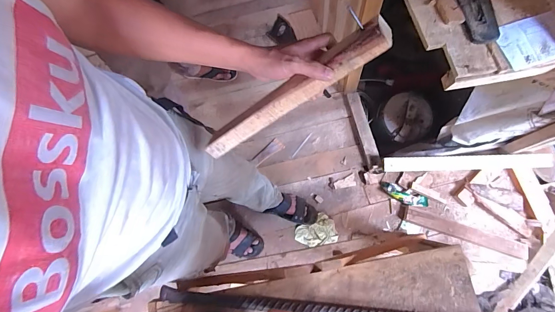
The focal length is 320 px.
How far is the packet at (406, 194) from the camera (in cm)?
135.6
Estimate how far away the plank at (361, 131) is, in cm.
141.9
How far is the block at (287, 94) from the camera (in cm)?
50.9
